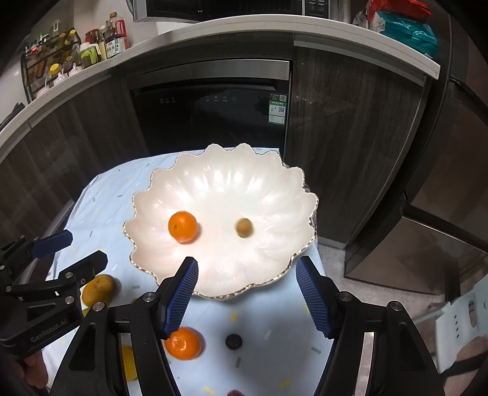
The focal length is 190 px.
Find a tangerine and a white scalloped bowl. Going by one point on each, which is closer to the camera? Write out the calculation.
Tangerine: at (182, 224), depth ≈ 26.8 cm
White scalloped bowl: at (222, 186), depth ≈ 35.2 cm
Depths: 26.8 < 35.2
Closer to the camera: tangerine
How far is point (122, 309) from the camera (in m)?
0.065
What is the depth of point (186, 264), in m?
0.104
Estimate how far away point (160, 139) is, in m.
0.651
